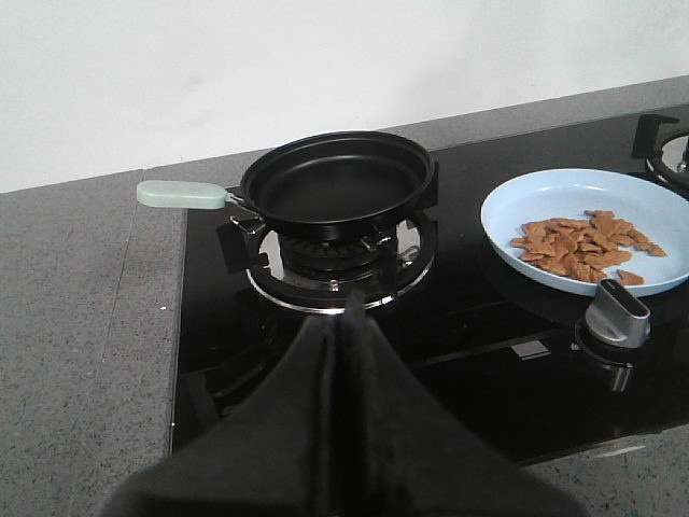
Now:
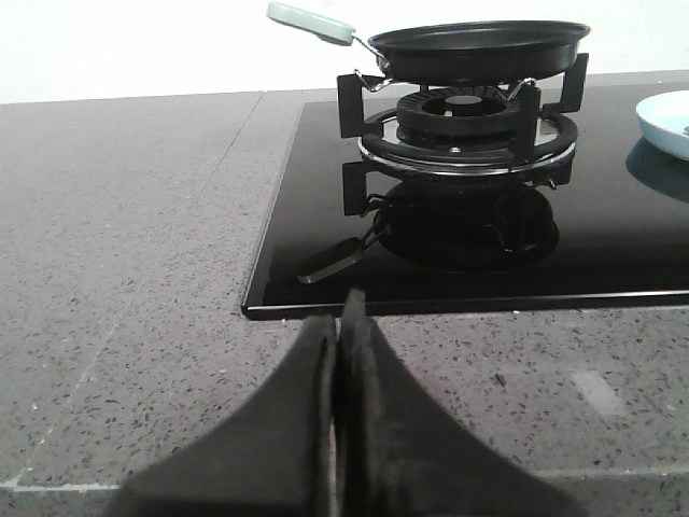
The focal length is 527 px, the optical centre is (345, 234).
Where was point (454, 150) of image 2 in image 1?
[333, 284]
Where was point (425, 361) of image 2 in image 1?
out of view
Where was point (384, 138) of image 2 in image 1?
[270, 266]
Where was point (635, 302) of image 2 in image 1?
hidden
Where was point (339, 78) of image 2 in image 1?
[218, 231]
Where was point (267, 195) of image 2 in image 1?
[167, 359]
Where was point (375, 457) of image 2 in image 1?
on the gripper
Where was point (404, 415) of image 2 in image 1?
on the gripper
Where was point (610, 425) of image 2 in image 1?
out of view
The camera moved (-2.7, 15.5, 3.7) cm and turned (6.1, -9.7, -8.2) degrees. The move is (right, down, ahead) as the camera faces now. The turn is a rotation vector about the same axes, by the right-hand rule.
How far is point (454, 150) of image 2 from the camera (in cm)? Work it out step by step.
Same point in image 1: (333, 284)
Lens distortion: small
With the camera's turn undone = (333, 284) rotated by (-6.1, 9.7, 8.2) degrees = (412, 346)
Parallax in y = 346 − 150 = 196 px
Pixels from centre = 346 − 234 = 112 px
Depth = (focal length × move down − pixels from centre × move ahead) / parallax = (527 × 15.5 − 112 × 3.7) / 196 = (8168.5 − 414.4) / 196 = 7754.1 / 196 = 39.6 cm
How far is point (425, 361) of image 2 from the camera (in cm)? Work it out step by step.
Same point in image 1: out of view, so can't triangulate
Estimated depth ≈ 21.6 cm
